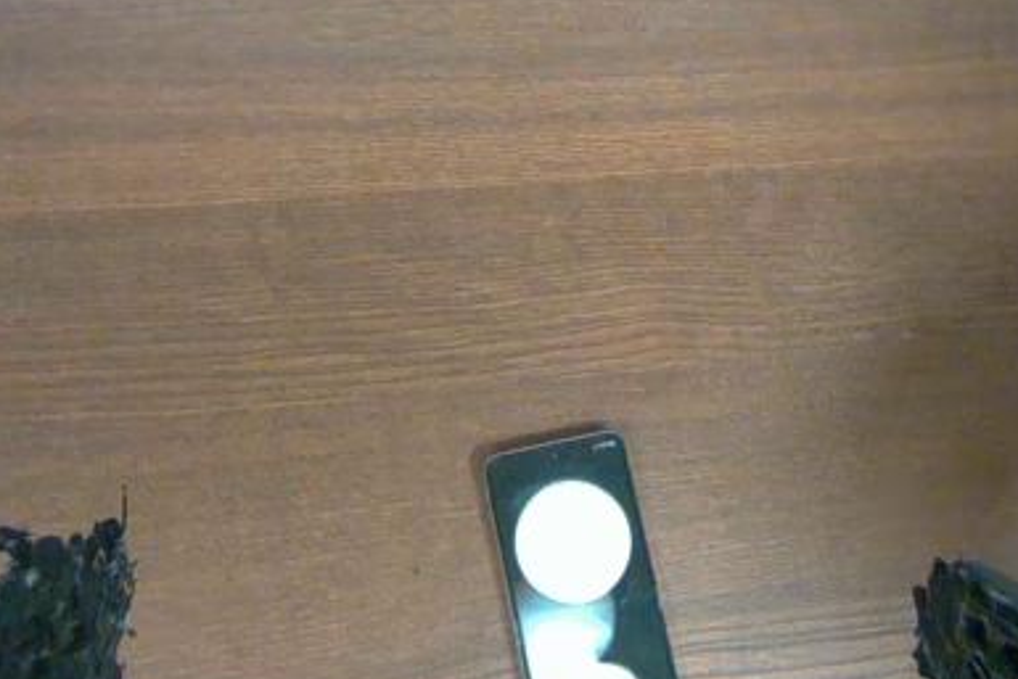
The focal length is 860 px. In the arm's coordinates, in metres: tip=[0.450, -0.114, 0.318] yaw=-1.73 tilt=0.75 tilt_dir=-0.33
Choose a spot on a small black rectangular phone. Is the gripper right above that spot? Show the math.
Small black rectangular phone: at (559, 482)
Spot straight below the gripper: (424, 558)
Error right in the image ≈ 0.064 m
Error up in the image ≈ 0.037 m
Image right, in the arm's axes = (cos(yaw), sin(yaw)) = (cos(-1.73), sin(-1.73)) = (-0.159, -0.987)
Image up, in the arm's axes = (-sin(yaw), cos(yaw)) = (0.987, -0.159)
Move = error right × image right + error up × image up = 0.064 × (-0.159, -0.987) + 0.037 × (0.987, -0.159) = (0.026, -0.069) m
New position = tip + move = (0.450, -0.114) + (0.026, -0.069) = (0.476, -0.183) m
Distance to move = √(0.026² + (-0.069)²) = 0.074 m
Lined up (within 0.02 m)? 0.074 ≥ 0.02, so no
